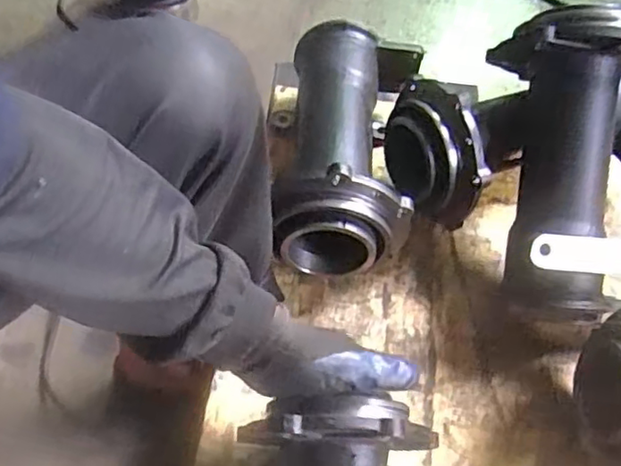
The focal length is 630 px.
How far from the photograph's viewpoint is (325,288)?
2.325ft

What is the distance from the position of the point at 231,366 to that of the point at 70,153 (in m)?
0.20

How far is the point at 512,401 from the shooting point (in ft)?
2.16

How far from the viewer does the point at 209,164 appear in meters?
0.44

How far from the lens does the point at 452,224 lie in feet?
2.23

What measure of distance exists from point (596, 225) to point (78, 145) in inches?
18.97

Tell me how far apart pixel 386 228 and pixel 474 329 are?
0.553 feet

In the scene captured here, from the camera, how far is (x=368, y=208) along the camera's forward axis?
0.59 meters

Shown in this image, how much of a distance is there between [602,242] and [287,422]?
335 millimetres

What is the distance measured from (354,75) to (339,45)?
1.65 inches

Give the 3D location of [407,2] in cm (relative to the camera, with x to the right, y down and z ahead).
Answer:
(17.0, -40.9, 113.7)

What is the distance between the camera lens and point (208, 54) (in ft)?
1.39

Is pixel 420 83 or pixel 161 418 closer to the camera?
pixel 420 83

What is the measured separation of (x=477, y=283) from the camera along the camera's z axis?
28.03 inches

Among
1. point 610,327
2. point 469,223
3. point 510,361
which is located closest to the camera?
point 610,327

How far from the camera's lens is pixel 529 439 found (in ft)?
2.11

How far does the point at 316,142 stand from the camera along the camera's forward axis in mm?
684

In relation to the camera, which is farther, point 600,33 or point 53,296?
point 600,33

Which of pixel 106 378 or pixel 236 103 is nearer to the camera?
pixel 236 103

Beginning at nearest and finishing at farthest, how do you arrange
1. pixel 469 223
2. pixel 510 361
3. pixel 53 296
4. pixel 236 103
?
pixel 53 296 → pixel 236 103 → pixel 510 361 → pixel 469 223

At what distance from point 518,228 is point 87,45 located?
45.2 centimetres

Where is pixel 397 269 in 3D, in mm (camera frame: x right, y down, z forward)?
(100, 42, 729)

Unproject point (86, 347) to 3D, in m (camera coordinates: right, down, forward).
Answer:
(-0.295, 0.151, 0.808)
